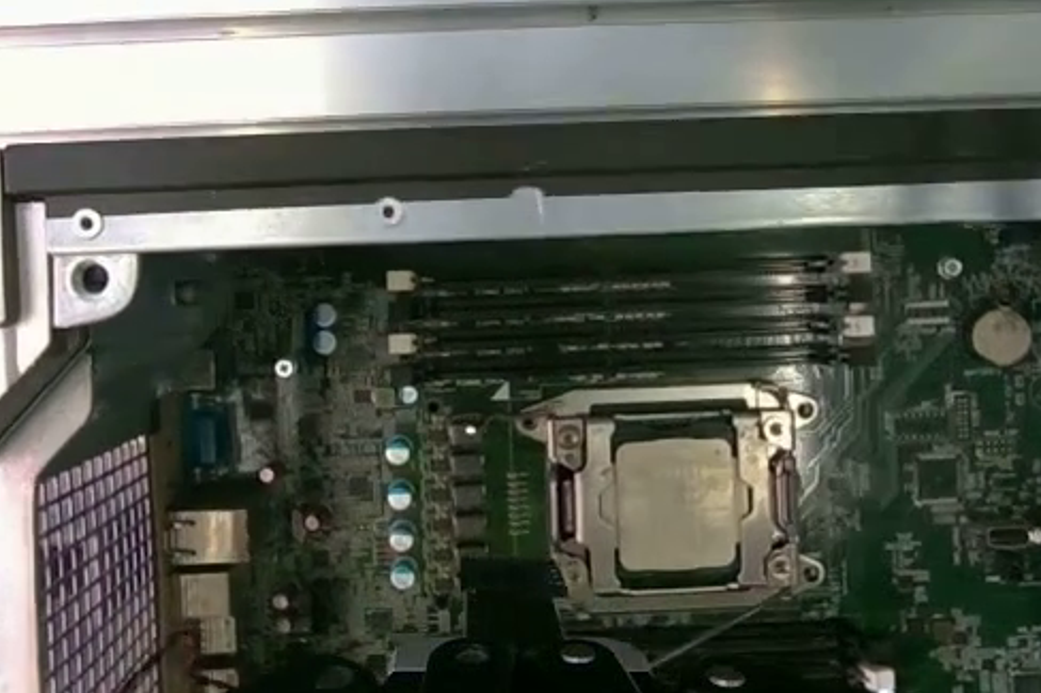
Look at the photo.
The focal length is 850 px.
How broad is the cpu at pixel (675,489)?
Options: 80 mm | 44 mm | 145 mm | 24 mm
44 mm

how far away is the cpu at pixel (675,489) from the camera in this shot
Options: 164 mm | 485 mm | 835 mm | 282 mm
282 mm

